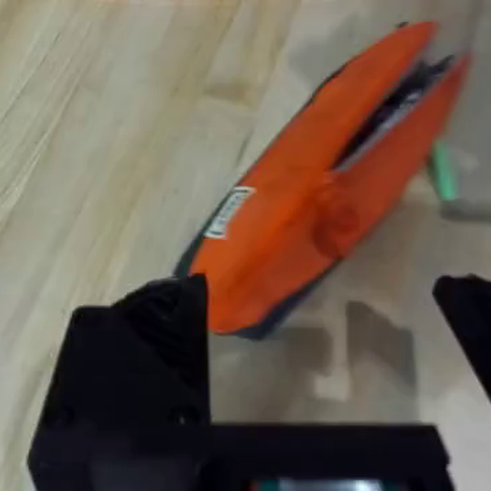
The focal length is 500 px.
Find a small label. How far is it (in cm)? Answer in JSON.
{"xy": [216, 232], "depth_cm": 30.0}
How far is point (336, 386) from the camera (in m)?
0.322
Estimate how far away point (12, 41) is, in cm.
39.0
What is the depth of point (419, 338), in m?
0.329
